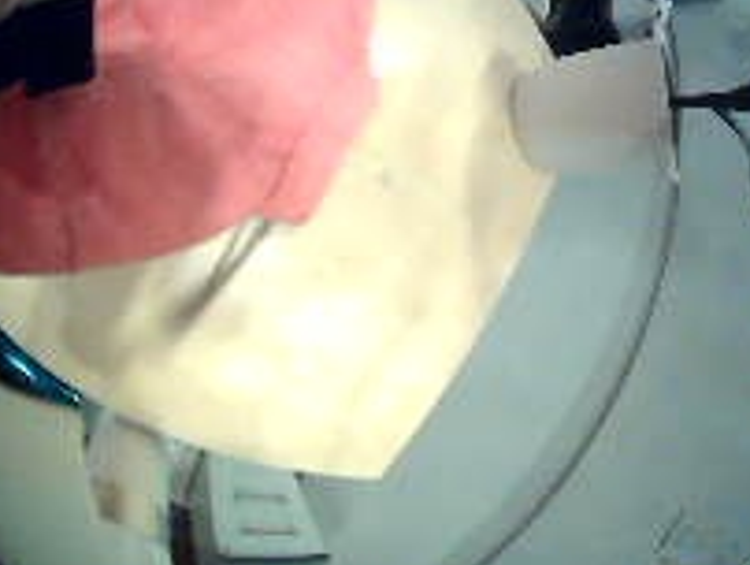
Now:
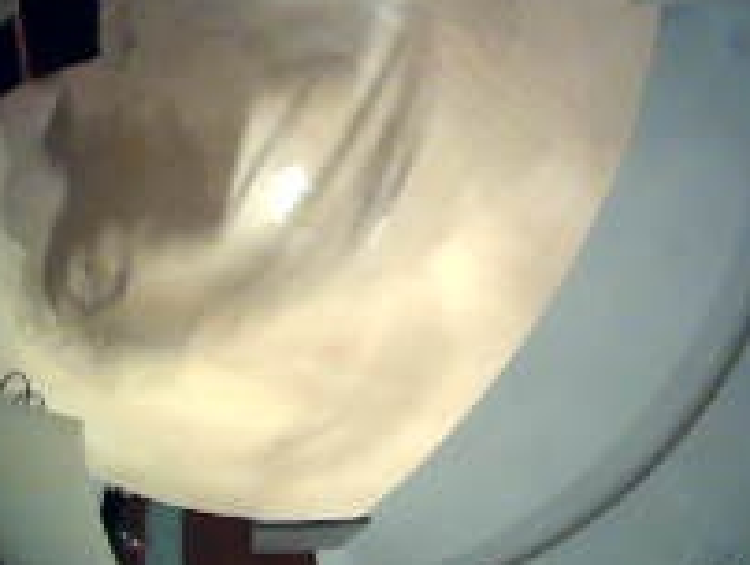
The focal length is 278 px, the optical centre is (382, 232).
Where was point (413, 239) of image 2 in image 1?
[451, 267]
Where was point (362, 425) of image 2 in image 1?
[414, 362]
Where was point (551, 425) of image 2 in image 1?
[492, 441]
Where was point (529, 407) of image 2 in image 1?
[473, 429]
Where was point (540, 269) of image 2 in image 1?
[489, 289]
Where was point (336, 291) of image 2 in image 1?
[426, 283]
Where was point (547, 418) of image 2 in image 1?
[489, 435]
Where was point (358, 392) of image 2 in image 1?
[419, 336]
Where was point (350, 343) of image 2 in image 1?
[424, 308]
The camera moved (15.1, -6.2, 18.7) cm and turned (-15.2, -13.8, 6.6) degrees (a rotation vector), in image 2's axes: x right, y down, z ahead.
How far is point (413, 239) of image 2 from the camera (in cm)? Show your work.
Match in image 1: (451, 267)
Lens distortion: small
With the camera's turn undone = (451, 267) rotated by (15.2, 13.8, -6.6) degrees = (529, 179)
Disparity in x = 529 - 413 = 116 px
Pixels from centre = 529 - 382 = 147 px
Depth = (focal length * move right - pixels from centre * move ahead) / disparity = (278 * 15.1 - 147 * 18.7) / 116 = (4197.8 - 2748.9) / 116 = 1448.9 / 116 = 12.5 cm
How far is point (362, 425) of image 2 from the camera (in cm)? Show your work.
Match in image 1: (414, 362)
Lens distortion: too large to triangulate
Estimated depth: about 16.0 cm
